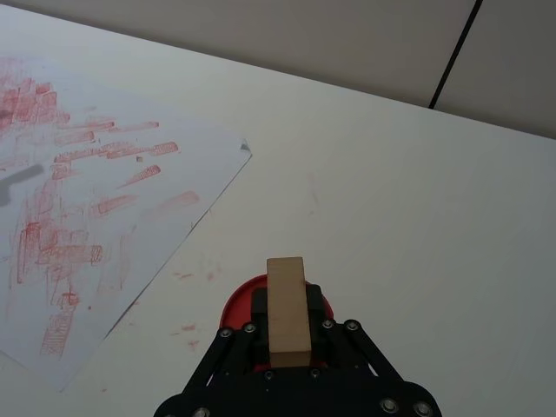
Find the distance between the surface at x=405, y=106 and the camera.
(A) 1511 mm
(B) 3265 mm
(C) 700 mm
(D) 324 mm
(D) 324 mm
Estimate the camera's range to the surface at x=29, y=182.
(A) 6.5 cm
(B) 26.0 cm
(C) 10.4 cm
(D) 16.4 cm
(B) 26.0 cm
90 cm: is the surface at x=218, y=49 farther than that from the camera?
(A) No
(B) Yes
(A) No
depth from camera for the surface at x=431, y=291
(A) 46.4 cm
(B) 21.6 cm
(B) 21.6 cm
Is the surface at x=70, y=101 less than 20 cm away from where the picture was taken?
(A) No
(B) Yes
(A) No
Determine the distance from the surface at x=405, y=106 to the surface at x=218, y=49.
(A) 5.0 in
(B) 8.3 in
(B) 8.3 in
